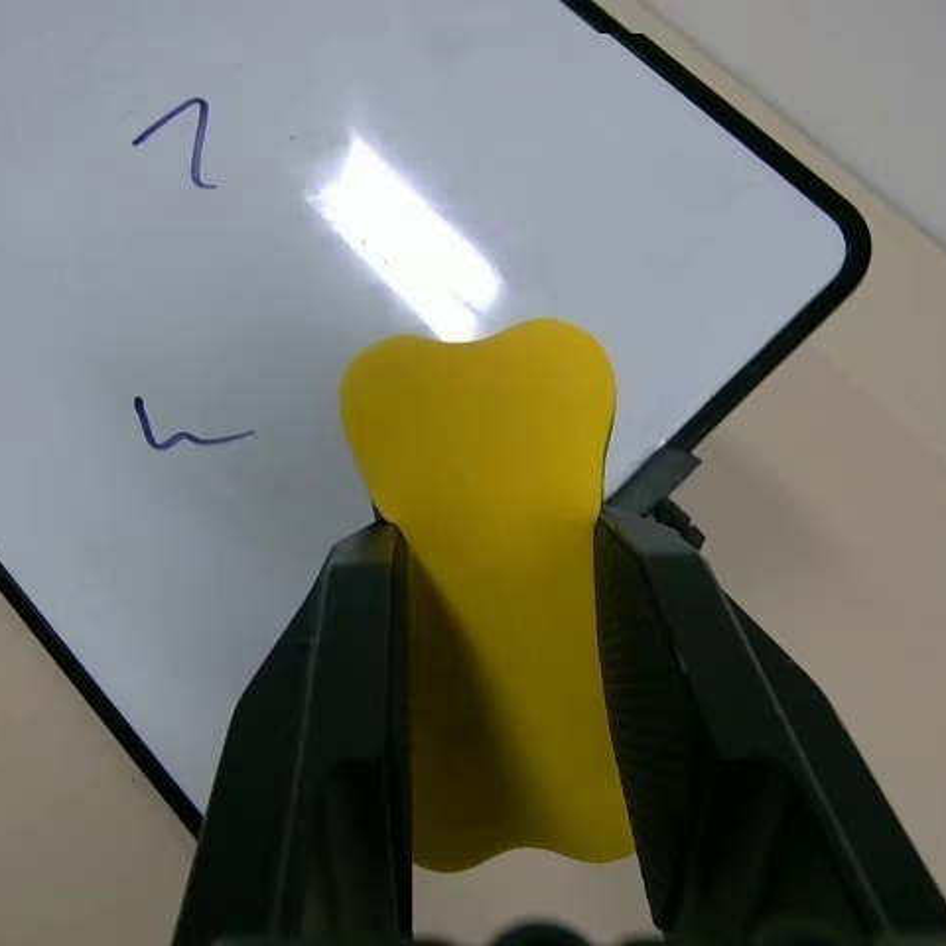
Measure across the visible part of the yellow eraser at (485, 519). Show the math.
Physical span ~ 6.6 cm
Endpoints: (474, 341), (507, 851)
Span in the image = sqrt((507 - 474)**2 + (851 - 341)**2) = 511 px
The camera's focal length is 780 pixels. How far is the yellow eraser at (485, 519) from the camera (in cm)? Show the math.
Depth = focal length * physical span / span in the image = 780 * 6.6 / 511 = 10.1 cm
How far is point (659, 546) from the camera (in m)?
0.083
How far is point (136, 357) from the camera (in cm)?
16.4
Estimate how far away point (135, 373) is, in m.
0.164
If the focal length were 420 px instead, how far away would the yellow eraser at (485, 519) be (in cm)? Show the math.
Depth = focal length * physical span / span in the image = 420 * 6.6 / 511 = 5.4 cm
